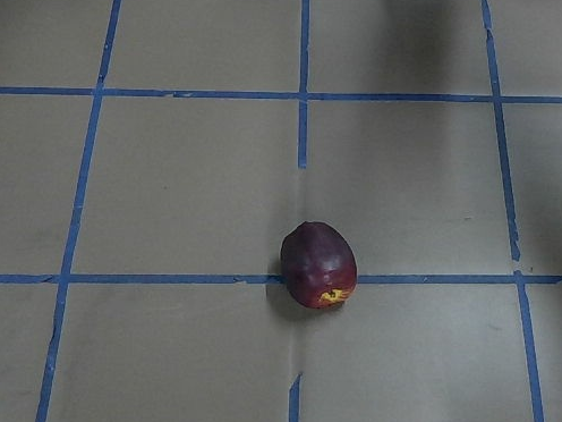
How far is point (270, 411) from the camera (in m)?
0.78
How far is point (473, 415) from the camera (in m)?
0.79
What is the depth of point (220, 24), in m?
1.02
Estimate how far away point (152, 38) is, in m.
1.00
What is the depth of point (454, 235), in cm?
88.8
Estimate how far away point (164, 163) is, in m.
0.92
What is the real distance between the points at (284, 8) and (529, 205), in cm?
40.8
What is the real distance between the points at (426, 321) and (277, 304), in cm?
15.9
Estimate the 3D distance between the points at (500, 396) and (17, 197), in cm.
57.0
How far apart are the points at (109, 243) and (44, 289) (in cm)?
8.0
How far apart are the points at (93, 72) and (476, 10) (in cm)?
49.8
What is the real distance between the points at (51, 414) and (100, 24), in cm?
48.6
